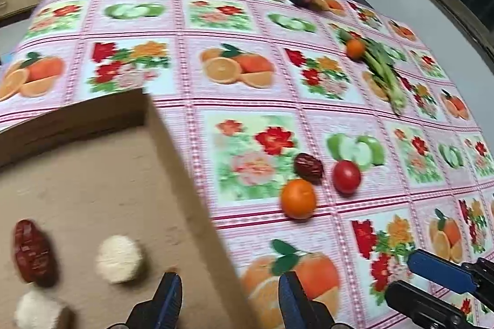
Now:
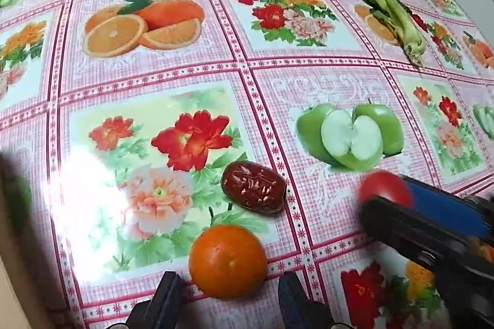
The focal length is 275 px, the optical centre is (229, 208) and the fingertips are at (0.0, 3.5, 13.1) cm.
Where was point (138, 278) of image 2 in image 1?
[248, 205]
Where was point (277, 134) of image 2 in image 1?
[317, 145]
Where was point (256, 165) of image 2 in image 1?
[311, 157]
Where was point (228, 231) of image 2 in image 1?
[302, 182]
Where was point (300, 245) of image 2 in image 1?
[329, 202]
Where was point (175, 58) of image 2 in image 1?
[261, 94]
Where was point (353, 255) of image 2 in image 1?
[357, 213]
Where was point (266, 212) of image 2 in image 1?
[314, 181]
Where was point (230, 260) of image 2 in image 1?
[304, 193]
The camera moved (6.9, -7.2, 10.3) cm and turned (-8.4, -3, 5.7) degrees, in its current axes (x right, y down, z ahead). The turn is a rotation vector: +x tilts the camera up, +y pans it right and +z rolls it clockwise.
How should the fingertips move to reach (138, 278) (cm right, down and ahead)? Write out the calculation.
Same point in image 1: (248, 205)
Lens distortion: small
With the camera's turn undone = (248, 205) rotated by (8.4, 3, -5.7) degrees = (260, 162)
Disparity in x = 260 - 138 = 122 px
Pixels from centre = 260 - 229 = 31 px
Depth = (focal length * move right - pixels from centre * move ahead) / disparity = (275 * 6.9 - 31 * 10.3) / 122 = (1897.5 - 319.3) / 122 = 1578.2 / 122 = 12.9 cm
Right of the camera ~ -4.6 cm
Down from the camera ~ 3.5 cm
From the fingertips = (right, down, depth) - fingertips = (-4.6, 3.5, 12.9) - (0.0, 3.5, 13.1) = (-4.6, 0.0, -0.2) cm
Would closing now pinch that exact spot? maybe
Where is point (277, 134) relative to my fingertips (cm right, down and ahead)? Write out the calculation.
Same point in image 1: (317, 145)
Lens distortion: too large to triangulate
Estimated depth ~ 15.1 cm
Right of the camera ~ 2.7 cm
Down from the camera ~ -4.3 cm
From the fingertips = (right, down, depth) - fingertips = (2.7, -4.3, 15.1) - (0.0, 3.5, 13.1) = (2.7, -7.8, 2.0) cm
Would closing now pinch that exact spot? no
